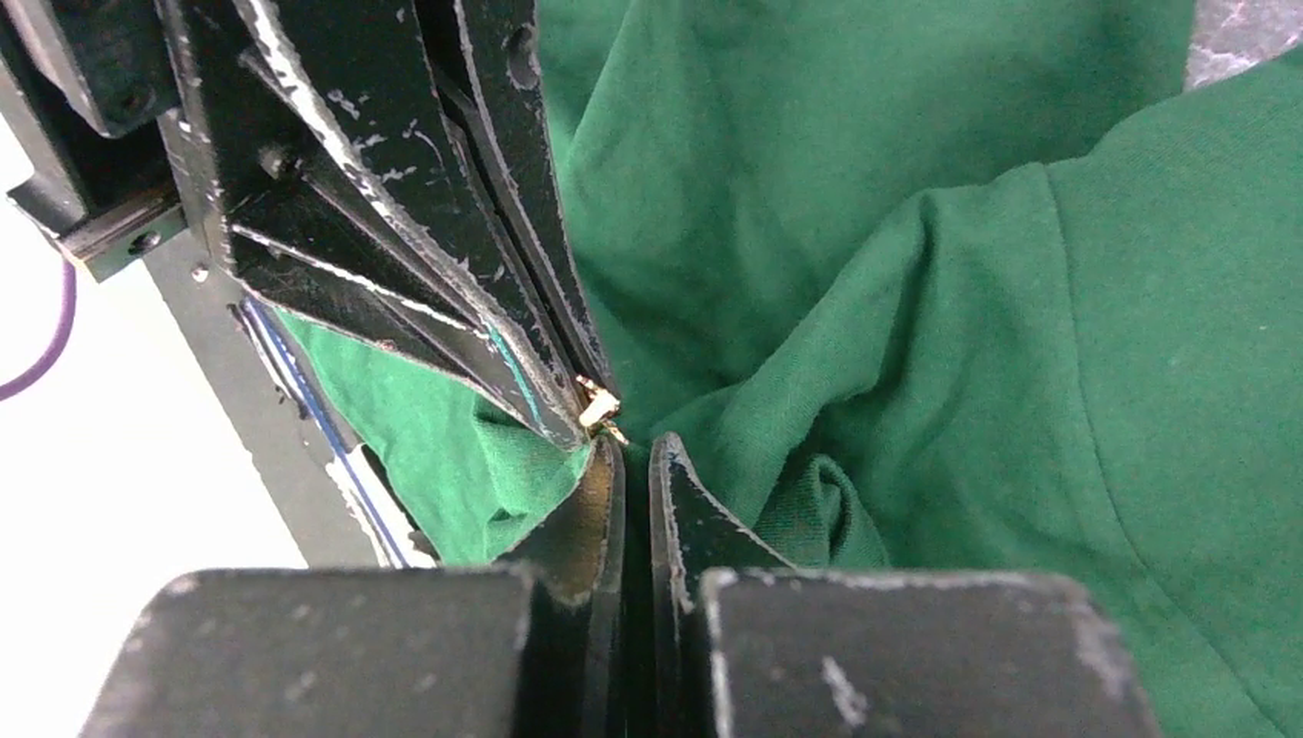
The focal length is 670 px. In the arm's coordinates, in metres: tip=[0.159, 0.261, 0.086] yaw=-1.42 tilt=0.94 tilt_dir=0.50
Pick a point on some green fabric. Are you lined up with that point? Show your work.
Green fabric: at (947, 303)
Where the gripper would land if it went straight down: (737, 419)
Error right in the picture ≈ 0.063 m
Error up in the picture ≈ 0.032 m
Picture right, in the arm's axes = (cos(yaw), sin(yaw)) = (cos(-1.42), sin(-1.42)) = (0.150, -0.989)
Picture up, in the arm's axes = (-sin(yaw), cos(yaw)) = (0.989, 0.150)
Move = error right * picture right + error up * picture up = 0.063 * (0.150, -0.989) + 0.032 * (0.989, 0.150) = (0.041, -0.058) m
Goal = tip + move = (0.159, 0.261) + (0.041, -0.058) = (0.200, 0.203) m
Length of the move = sqrt(0.041^2 + (-0.058)^2) = 0.071 m
Lined up (within 0.02 m)? 0.071 >= 0.02, so no
